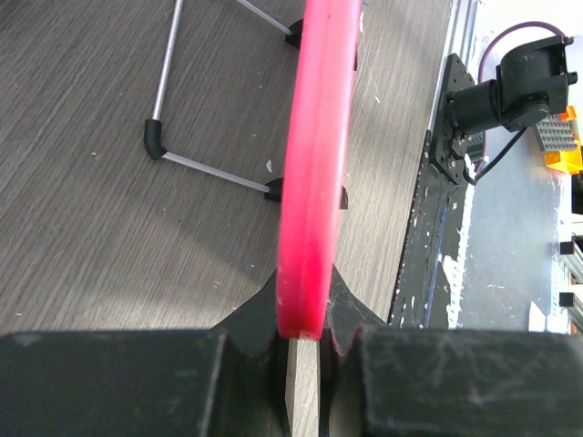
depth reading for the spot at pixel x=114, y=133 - 250 mm
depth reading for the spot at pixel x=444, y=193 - 510 mm
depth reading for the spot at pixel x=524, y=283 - 653 mm
